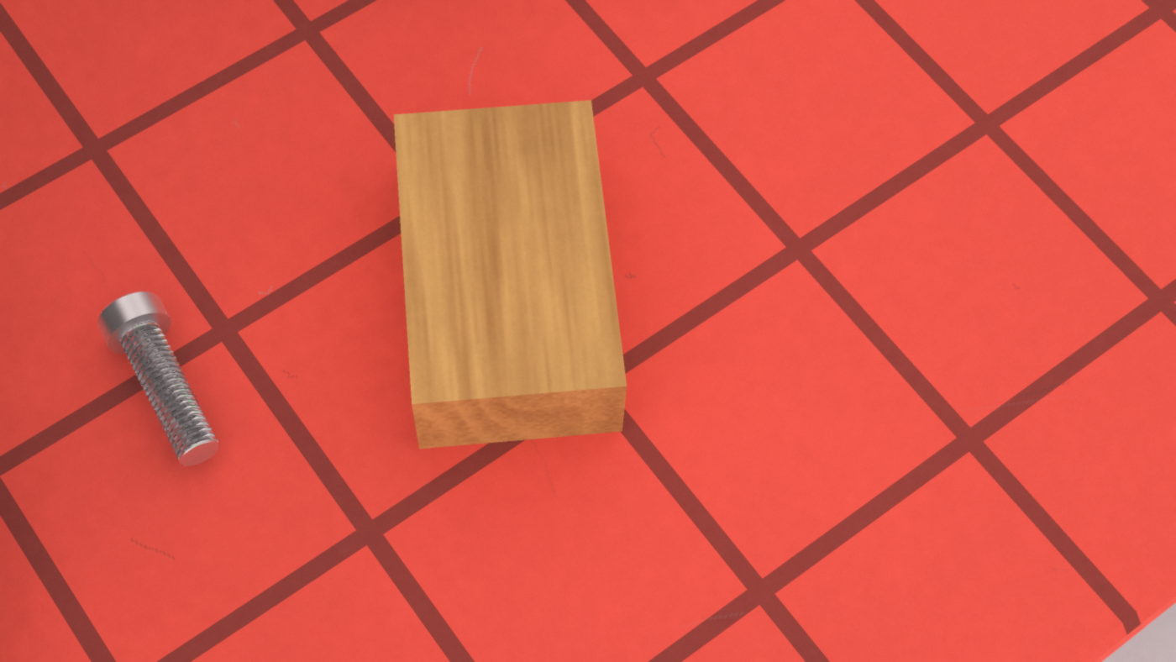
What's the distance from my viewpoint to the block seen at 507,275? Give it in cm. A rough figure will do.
31 cm
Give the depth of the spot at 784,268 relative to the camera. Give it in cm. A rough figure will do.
34 cm
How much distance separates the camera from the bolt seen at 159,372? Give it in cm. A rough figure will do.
31 cm
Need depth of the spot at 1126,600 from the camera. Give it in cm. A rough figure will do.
31 cm
